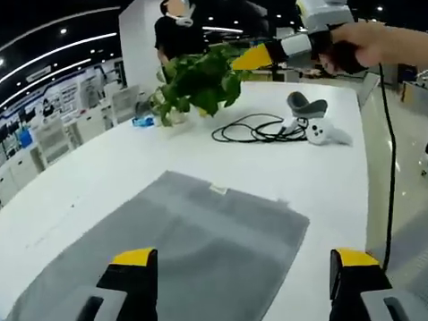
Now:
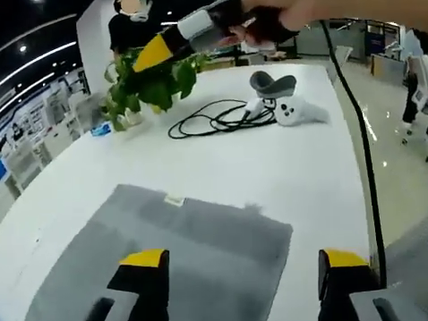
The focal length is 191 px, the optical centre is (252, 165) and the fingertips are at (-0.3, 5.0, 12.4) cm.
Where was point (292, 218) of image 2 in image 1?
[311, 214]
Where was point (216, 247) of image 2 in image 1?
[249, 227]
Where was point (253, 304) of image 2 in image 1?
[270, 275]
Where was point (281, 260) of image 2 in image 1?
[298, 242]
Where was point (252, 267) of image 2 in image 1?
[275, 245]
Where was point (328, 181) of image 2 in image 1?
[343, 192]
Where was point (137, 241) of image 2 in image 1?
[183, 218]
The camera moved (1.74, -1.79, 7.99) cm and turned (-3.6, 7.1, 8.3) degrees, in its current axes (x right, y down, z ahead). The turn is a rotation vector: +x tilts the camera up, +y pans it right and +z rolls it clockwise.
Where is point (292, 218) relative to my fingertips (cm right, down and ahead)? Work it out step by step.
Same point in image 1: (311, 214)
Lens distortion: small
With the camera's turn undone = (311, 214) rotated by (3.6, -7.1, -8.3) degrees = (291, 193)
Parallax in y = 193 - 218 = -25 px
Pixels from centre = 193 - 165 = 28 px
Depth = (focal length * move down - pixels from centre * move ahead) / parallax = (191 * (-1.79) - 28 * 7.99) / (-25) = (-341.89 - 223.72) / (-25) = -565.61 / (-25) = 22.6 cm
Right of the camera: about 5.0 cm
Down from the camera: about 6.5 cm
Offset = (right, down, depth) - fingertips = (5.0, 6.5, 22.6) - (-0.3, 5.0, 12.4) = (5.3, 1.5, 10.2) cm
Between the fingers? no
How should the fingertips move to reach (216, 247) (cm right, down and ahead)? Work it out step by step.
Same point in image 1: (249, 227)
Lens distortion: too large to triangulate
Depth by eye: about 21.1 cm
Right of the camera: about -4.3 cm
Down from the camera: about 9.8 cm
Offset = (right, down, depth) - fingertips = (-4.3, 9.8, 21.1) - (-0.3, 5.0, 12.4) = (-4.0, 4.8, 8.7) cm
Between the fingers? no
